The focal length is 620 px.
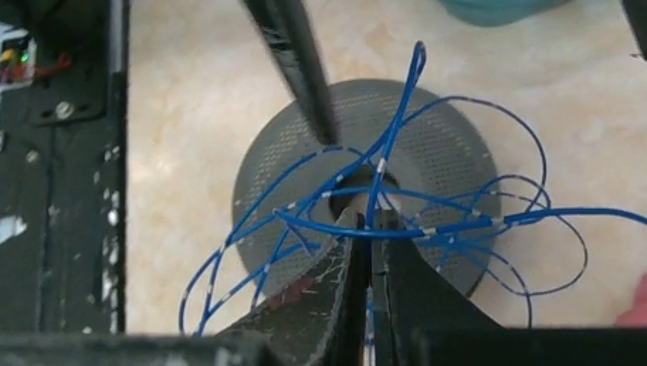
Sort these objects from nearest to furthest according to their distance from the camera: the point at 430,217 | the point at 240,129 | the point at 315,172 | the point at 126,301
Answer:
the point at 430,217
the point at 315,172
the point at 126,301
the point at 240,129

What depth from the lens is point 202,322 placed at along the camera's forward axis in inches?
20.29

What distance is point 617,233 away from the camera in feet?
1.576

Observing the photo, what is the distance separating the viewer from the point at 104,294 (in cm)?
53.6

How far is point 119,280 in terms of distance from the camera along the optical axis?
540 millimetres

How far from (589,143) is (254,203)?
0.943ft

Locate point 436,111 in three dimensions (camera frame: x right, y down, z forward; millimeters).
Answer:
(89, -56, 471)

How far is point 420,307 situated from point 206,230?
468 mm

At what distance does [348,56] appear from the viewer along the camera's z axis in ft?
1.886

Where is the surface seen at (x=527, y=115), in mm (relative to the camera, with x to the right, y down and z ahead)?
(181, -60, 526)

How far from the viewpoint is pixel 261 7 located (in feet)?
0.415

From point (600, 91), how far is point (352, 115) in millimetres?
230

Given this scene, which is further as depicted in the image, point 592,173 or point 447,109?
point 592,173

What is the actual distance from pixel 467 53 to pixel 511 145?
0.100 metres

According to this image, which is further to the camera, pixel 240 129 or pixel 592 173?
pixel 240 129

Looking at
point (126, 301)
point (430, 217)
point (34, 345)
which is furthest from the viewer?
point (126, 301)

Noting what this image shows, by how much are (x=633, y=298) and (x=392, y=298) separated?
42.9 centimetres

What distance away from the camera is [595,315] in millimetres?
464

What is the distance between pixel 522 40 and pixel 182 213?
0.345 metres

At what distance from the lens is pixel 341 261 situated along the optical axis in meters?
0.108

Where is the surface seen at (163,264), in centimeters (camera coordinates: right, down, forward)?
(-13.2, 6.7, 53.8)

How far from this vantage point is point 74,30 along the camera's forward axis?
59.5 centimetres

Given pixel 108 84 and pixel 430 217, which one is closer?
pixel 430 217
